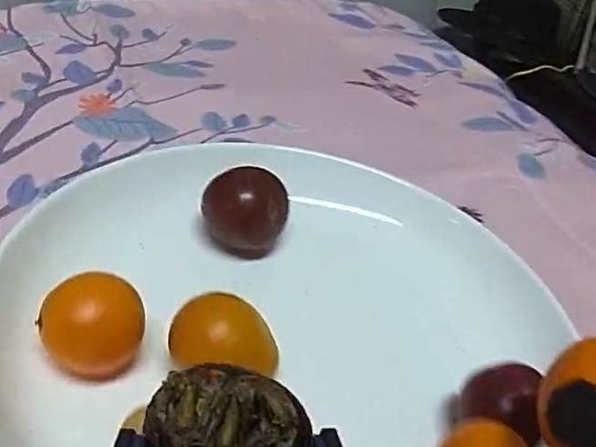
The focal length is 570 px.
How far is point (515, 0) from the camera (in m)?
0.96
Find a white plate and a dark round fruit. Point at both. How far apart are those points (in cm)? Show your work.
White plate: at (383, 294), depth ≈ 26.7 cm
Dark round fruit: at (245, 202), depth ≈ 25.3 cm
Gap across the image ≈ 7.9 cm
Depth gap = 26.7 - 25.3 = 1.4 cm
Total distance = sqrt(gap across the image^2 + depth gap^2) = sqrt(7.9^2 + 1.4^2) = 8.0 cm
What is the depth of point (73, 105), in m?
0.36
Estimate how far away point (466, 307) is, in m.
0.26
